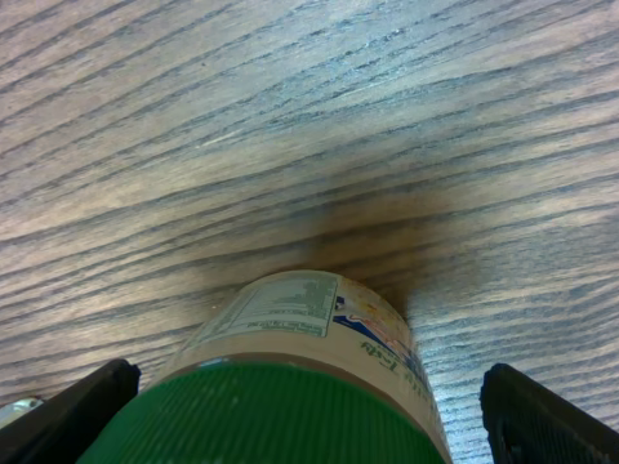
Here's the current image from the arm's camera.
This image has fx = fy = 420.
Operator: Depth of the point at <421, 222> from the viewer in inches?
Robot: 4.8 in
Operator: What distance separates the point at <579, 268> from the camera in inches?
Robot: 4.6 in
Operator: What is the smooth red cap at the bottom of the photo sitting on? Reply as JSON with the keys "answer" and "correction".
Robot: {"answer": "a pale container with a printed label", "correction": "the cap is green and ridged, not smooth and red"}
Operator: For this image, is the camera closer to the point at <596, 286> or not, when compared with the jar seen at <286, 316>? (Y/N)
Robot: N
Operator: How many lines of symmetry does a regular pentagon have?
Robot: Five lines
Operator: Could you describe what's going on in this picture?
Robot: A pale labelled container with a ridged lid is seen from above at the bottom of the frame, with a dark gripper finger on either side of it. Beneath it is a brown wooden surface with strong, dark grain lines. A soft shadow falls on the wood just beyond the container, and a small pale object peeks in at the lower left.
